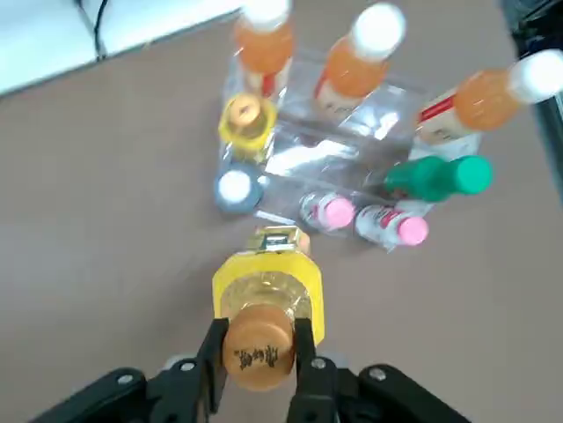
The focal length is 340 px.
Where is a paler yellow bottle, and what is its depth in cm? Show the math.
Location: (268, 285)
Edge pixels: (215, 312), (323, 304)
Apparent size = √((323 − 215)² + (312 − 304)²) = 108 px
Real size ≈ 5.8 cm
Depth = focal length × real size ÷ apparent size = 340 × 5.8 ÷ 108 = 18.3 cm
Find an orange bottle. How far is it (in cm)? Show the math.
Location: (489, 97)
Edge pixels: (477, 72), (506, 121)
Apparent size = √((506 − 477)² + (121 − 72)²) = 57 px
Real size ≈ 6.2 cm
Depth = focal length × real size ÷ apparent size = 340 × 6.2 ÷ 57 = 37.0 cm
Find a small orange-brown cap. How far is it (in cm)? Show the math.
Location: (259, 352)
Edge pixels: (258, 305), (258, 390)
Apparent size = 390 − 305 = 85 px
Real size ≈ 3.2 cm
Depth = focal length × real size ÷ apparent size = 340 × 3.2 ÷ 85 = 12.8 cm
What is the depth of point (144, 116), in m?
0.641
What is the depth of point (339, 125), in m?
0.476
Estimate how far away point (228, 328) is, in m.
0.141
